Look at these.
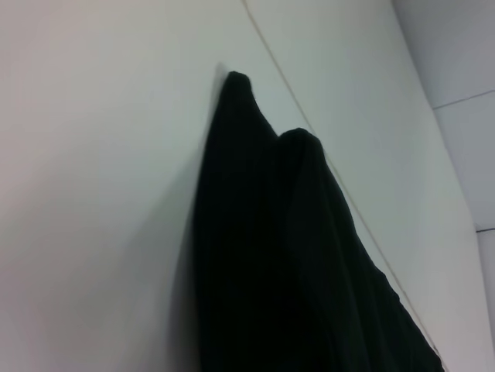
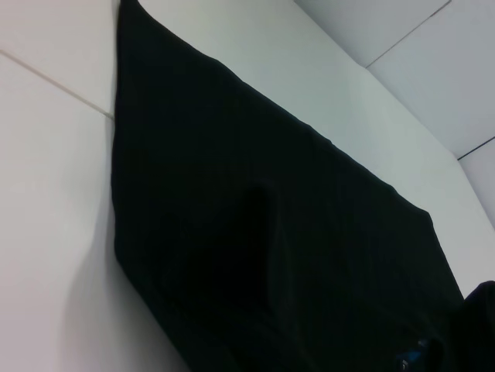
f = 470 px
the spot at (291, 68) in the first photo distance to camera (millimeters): 352
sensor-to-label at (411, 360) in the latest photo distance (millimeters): 415
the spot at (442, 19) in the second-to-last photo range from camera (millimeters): 834
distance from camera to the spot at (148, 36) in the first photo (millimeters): 211
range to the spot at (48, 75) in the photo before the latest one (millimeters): 159
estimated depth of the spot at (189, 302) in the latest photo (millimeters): 260
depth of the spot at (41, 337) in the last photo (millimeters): 201
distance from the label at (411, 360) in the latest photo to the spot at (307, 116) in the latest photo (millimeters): 295
